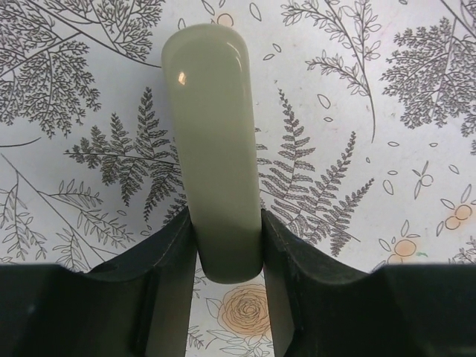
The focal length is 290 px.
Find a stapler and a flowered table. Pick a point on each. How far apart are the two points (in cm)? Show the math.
Stapler: at (216, 134), depth ~ 10.2 cm
Flowered table: at (357, 111), depth ~ 14.3 cm
Difference in the image plane ~ 7.0 cm
Depth difference = 14.3 - 10.2 = 4.1 cm
Total distance = sqrt(difference in the image plane**2 + depth difference**2) = sqrt(7.0**2 + 4.1**2) = 8.1 cm
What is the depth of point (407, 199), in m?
0.158
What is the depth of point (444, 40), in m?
0.134
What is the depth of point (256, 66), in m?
0.135
